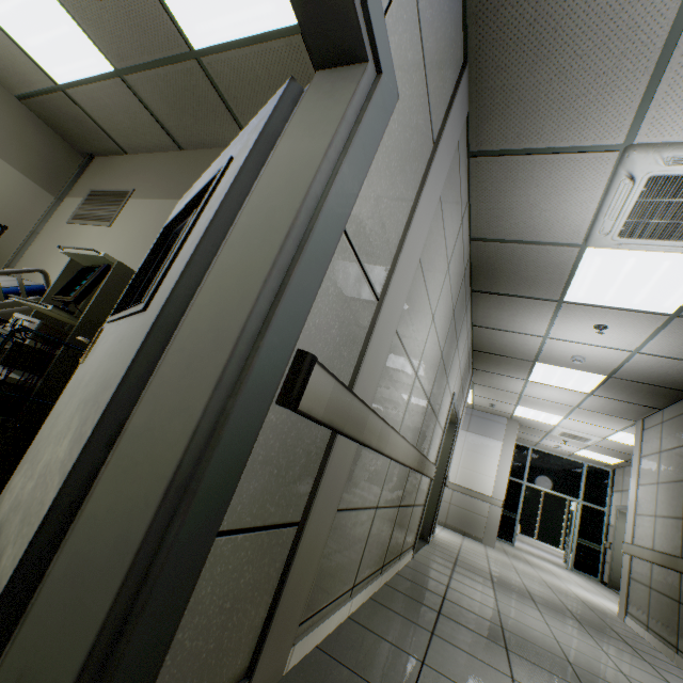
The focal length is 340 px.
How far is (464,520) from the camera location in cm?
896

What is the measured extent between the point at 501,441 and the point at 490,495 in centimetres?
146

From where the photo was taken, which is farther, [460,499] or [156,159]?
[460,499]

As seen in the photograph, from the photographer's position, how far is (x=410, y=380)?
246cm

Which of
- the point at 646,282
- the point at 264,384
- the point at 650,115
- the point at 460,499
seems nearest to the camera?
the point at 264,384

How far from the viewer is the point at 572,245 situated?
3.13 m

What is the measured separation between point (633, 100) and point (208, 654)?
3.24 metres

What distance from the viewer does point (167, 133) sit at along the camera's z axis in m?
3.61

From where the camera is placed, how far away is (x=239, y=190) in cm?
109

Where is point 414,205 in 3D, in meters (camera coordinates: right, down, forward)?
(0.38, -0.70, 1.77)

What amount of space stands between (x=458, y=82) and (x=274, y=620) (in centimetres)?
283

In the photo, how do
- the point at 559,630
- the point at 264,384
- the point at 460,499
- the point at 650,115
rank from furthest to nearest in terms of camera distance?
1. the point at 460,499
2. the point at 559,630
3. the point at 650,115
4. the point at 264,384

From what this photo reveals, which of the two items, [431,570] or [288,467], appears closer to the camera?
[288,467]

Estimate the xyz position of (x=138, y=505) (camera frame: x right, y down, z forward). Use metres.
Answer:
(-0.43, 0.35, 0.72)

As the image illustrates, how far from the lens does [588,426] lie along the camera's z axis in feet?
25.4

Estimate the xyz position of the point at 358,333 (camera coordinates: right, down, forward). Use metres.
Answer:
(0.07, -0.03, 1.47)

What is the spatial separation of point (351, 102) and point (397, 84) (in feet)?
1.44

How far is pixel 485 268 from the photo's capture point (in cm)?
384

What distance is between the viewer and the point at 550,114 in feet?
7.18

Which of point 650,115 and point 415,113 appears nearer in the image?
point 415,113

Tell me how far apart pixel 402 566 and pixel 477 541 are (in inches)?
246

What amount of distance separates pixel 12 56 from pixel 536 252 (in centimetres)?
548

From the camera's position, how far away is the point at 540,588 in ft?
18.0
